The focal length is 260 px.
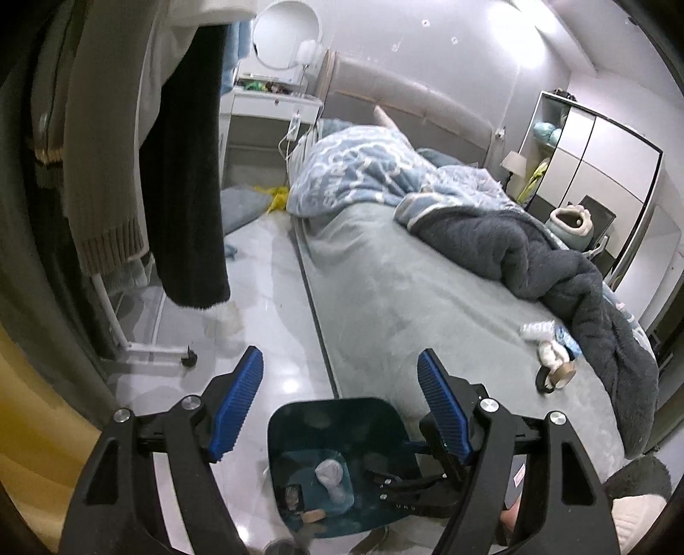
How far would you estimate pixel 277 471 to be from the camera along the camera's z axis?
481 mm

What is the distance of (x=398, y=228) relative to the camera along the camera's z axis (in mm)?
606

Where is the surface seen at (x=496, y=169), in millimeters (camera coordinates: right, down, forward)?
(1537, -1107, 2059)

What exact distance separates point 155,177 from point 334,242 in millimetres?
522

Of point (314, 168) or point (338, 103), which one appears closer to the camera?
point (314, 168)

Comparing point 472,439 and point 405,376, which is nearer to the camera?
point 472,439

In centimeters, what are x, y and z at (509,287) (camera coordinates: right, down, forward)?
(39.9, 1.2, 52.3)

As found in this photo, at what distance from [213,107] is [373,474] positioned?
53.0 centimetres

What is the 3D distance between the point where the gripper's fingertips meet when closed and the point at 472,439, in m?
0.080

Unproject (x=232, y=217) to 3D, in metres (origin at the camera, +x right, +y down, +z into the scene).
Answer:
(-0.526, -0.317, 1.188)

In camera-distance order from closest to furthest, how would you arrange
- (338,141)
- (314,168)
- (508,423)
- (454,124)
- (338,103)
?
1. (508,423)
2. (314,168)
3. (338,141)
4. (338,103)
5. (454,124)

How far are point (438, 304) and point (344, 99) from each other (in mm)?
1480

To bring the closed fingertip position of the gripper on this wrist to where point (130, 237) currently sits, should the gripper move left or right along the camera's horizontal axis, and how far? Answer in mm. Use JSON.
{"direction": "left", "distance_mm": 226}

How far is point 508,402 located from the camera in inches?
10.77

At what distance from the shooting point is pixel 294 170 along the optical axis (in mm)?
1249

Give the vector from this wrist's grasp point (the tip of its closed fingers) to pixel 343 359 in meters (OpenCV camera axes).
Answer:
(0.010, 0.147, 0.475)

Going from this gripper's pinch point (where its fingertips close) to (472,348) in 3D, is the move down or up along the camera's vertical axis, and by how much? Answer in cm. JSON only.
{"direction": "down", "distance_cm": 6.5}

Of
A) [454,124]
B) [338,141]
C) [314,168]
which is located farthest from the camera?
[454,124]

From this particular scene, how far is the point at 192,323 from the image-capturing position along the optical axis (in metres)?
0.745

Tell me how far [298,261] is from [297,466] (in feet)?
2.772

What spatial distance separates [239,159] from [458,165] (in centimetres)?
153.8

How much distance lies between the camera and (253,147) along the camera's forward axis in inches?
59.12

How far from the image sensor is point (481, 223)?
1.687 ft

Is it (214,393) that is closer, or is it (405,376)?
(214,393)

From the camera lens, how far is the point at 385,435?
1.401ft

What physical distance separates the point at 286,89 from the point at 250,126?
330mm

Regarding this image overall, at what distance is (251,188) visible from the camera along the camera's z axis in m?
1.429
